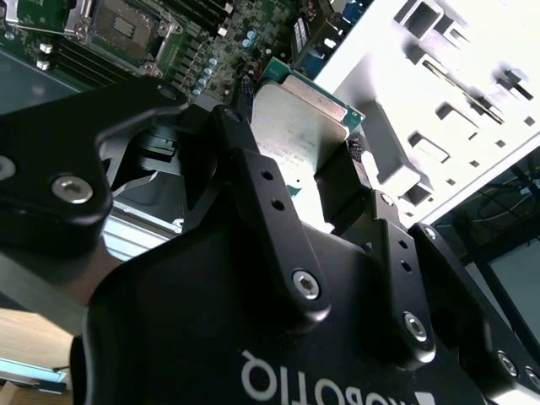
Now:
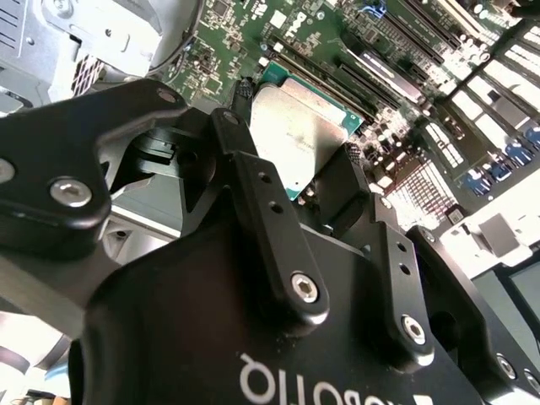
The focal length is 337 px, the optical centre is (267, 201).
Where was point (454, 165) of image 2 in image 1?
[299, 50]
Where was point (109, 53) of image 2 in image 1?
out of view
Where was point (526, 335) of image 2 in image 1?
hidden
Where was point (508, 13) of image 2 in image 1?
out of view
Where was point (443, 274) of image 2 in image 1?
on the gripper
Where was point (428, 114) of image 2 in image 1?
out of view
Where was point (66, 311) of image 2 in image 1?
on the gripper
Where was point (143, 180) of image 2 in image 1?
on the gripper
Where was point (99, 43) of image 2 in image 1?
out of view
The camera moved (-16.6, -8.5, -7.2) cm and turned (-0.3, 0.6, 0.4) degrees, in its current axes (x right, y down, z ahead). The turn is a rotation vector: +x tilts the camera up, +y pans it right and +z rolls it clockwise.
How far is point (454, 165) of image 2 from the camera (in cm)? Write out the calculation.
In image 1: (299, 50)
Lens distortion: small
With the camera's turn undone = (299, 50) rotated by (0.3, -0.6, -0.4) degrees = (294, 48)
Disparity in x = 294 - 454 = -160 px
Pixels from centre = 294 - 267 = 27 px
Depth = (focal length * move right - pixels from centre * move ahead) / disparity = (337 * (-16.6) - 27 * (-7.2)) / (-160) = (-5594.2 - (-194.4)) / (-160) = -5399.8 / (-160) = 33.7 cm
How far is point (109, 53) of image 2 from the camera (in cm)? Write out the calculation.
In image 1: out of view, so can't triangulate
Depth by eye ≈ 27.1 cm
